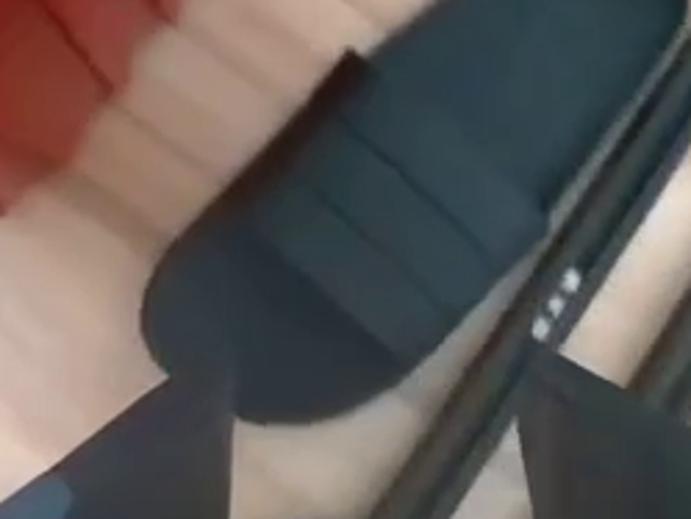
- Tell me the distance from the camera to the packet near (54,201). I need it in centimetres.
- No packet in this image.
- At which pixel can you see a black slide, and how far away, in centimetres?
- (428,162), 28.2 centimetres
